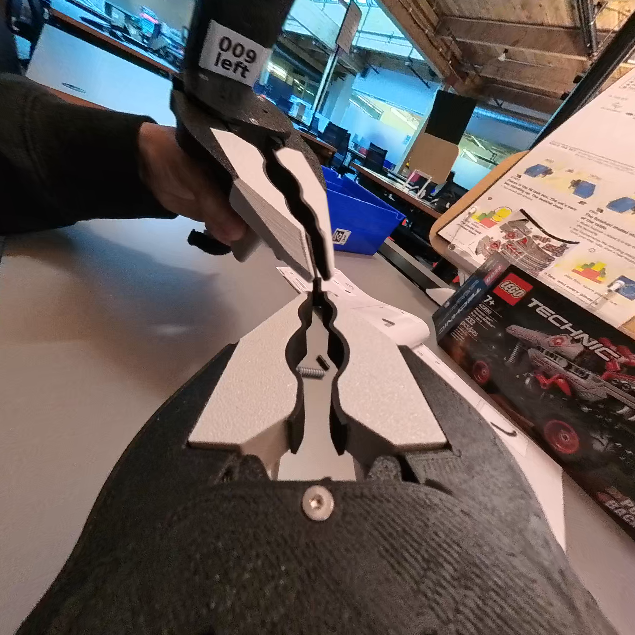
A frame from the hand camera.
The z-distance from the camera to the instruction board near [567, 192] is 42 cm.
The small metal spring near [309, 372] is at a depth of 23 cm.
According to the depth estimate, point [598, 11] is 319 cm from the camera.
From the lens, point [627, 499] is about 25 cm away.
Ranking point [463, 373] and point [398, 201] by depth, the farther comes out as point [398, 201].
